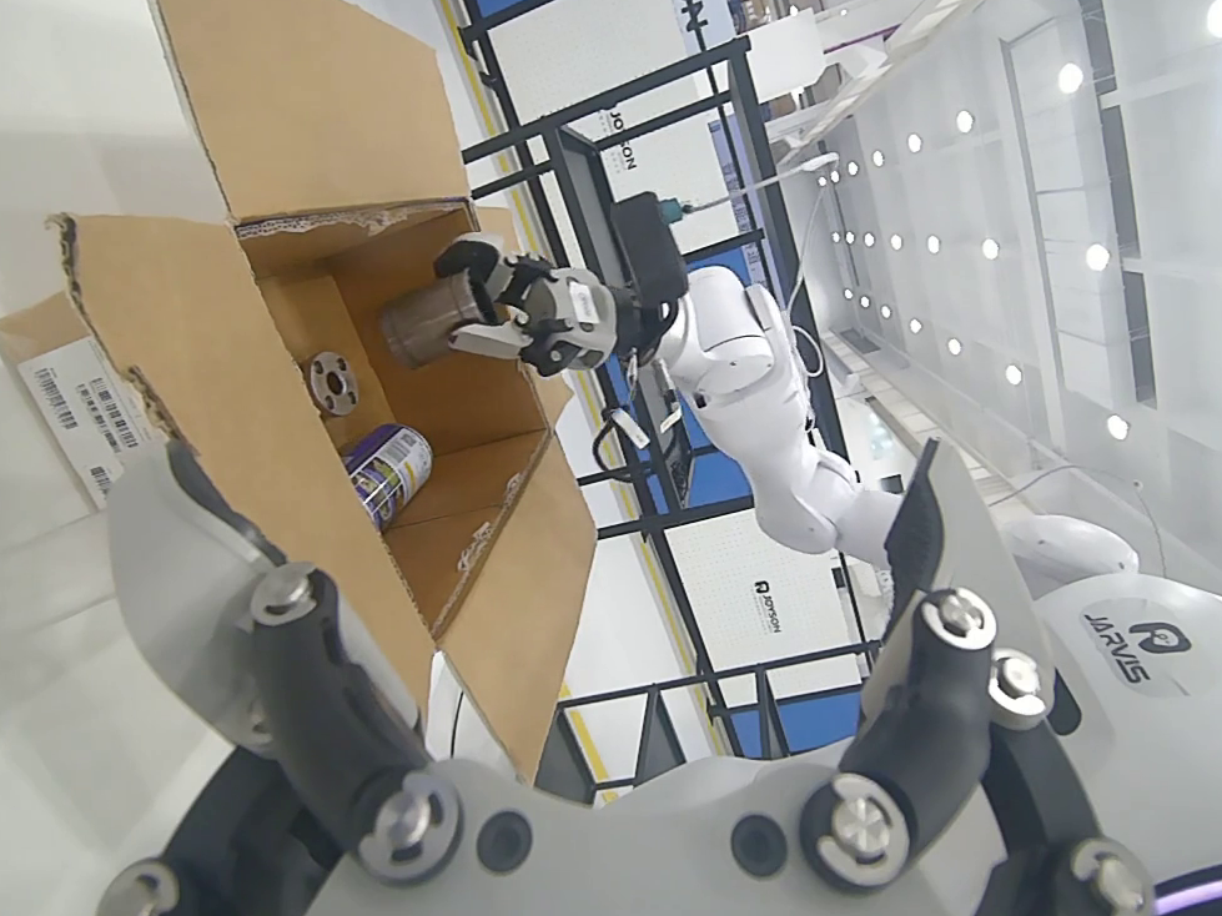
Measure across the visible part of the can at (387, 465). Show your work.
True span ≈ 6.2 cm
Endpoints: (366, 437), (411, 497)
Apparent span = sqrt((411 - 366)^2 + (497 - 437)^2) = 75 px
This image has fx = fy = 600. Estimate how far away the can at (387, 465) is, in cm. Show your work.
Distance from the camera = focal length * true span / apparent span = 600 * 6.2 / 75 = 49.6 cm
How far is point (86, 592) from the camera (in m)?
0.30
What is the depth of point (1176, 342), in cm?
406.8
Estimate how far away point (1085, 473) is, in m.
4.72
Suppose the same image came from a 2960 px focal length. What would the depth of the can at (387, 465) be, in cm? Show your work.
Distance from the camera = focal length * true span / apparent span = 2960 * 6.2 / 75 = 244.7 cm
